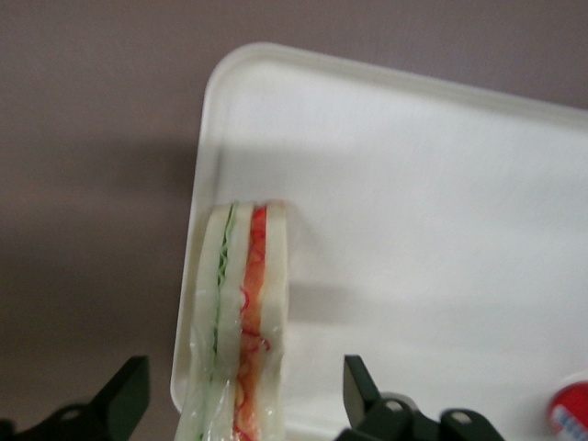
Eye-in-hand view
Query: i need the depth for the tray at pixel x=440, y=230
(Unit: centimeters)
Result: I'd say 22.9 centimeters.
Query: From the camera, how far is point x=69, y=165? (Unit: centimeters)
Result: I'd estimate 22.8 centimeters.
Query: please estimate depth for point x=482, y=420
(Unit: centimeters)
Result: Point x=482, y=420 sits about 9.8 centimeters away.
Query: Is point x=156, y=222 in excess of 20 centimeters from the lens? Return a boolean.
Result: true
